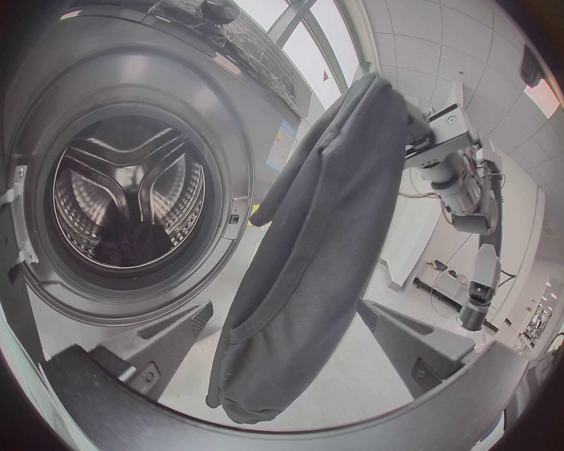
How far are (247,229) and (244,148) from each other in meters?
0.190

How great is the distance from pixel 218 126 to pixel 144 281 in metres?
0.318

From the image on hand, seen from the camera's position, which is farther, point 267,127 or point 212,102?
point 267,127

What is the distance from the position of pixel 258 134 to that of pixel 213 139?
0.092m

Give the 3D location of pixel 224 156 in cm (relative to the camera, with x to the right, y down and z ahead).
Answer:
(-10.0, -12.0, 24.6)

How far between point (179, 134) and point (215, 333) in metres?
0.620

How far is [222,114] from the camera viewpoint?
199 millimetres

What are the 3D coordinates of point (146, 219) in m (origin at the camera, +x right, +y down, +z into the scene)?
(-0.421, -0.017, 0.381)

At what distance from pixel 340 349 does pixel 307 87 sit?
996 millimetres

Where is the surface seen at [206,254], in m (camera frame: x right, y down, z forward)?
(-0.162, 0.064, 0.308)

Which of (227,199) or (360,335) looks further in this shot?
(360,335)

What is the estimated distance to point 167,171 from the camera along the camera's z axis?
398 millimetres

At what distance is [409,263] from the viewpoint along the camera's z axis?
132.2 cm

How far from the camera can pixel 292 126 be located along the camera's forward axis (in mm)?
322

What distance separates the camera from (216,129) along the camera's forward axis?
207 millimetres

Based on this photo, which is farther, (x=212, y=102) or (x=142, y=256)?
(x=142, y=256)

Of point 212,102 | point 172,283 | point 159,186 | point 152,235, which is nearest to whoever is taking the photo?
point 212,102

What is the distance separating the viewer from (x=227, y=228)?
0.326 metres

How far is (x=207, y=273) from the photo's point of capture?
0.329 meters

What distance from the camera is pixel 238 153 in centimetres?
26.1

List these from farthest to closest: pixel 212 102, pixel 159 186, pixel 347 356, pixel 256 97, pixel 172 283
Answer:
1. pixel 347 356
2. pixel 159 186
3. pixel 172 283
4. pixel 256 97
5. pixel 212 102

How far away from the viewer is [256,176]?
0.316m
